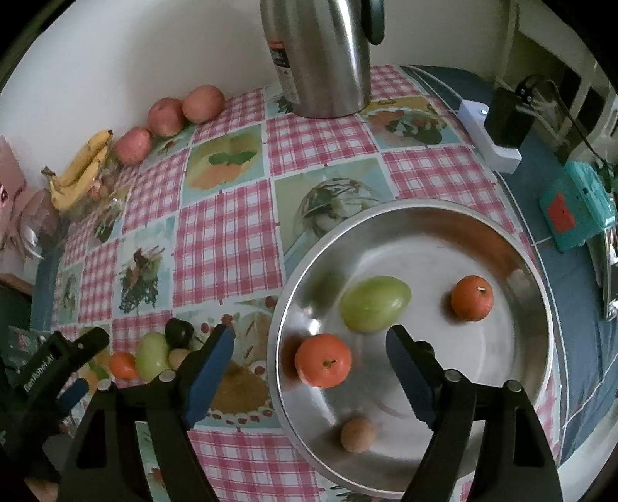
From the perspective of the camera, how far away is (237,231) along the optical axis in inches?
9.14

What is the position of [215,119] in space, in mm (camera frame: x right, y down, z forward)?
(-158, -250, 326)

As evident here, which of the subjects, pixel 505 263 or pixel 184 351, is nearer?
pixel 505 263

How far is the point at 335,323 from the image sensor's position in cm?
18.5

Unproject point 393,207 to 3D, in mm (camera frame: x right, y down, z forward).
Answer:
(67, -45, 174)

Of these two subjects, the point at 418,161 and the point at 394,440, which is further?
the point at 418,161

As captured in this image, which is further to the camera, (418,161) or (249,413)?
(418,161)

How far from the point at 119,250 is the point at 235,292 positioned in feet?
0.731

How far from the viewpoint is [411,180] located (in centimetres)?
21.7

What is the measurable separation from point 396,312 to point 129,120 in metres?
0.560

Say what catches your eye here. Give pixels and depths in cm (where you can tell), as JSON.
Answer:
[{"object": "small tan fruit", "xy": [357, 434], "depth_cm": 13.4}, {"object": "steel bowl", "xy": [513, 247]}, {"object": "teal box", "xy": [575, 204]}, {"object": "steel thermos", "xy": [320, 53]}, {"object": "white power strip", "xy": [491, 142], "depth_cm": 18.8}, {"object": "green fruit", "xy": [373, 303], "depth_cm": 15.3}]

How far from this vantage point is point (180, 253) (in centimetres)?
23.8

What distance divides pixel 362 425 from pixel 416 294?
113 mm

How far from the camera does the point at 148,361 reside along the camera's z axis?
168 mm

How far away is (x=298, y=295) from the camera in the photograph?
0.171 meters

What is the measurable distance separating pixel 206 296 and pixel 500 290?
0.276m

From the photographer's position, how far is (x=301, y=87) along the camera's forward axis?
23.4cm

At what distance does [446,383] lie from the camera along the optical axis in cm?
6.4
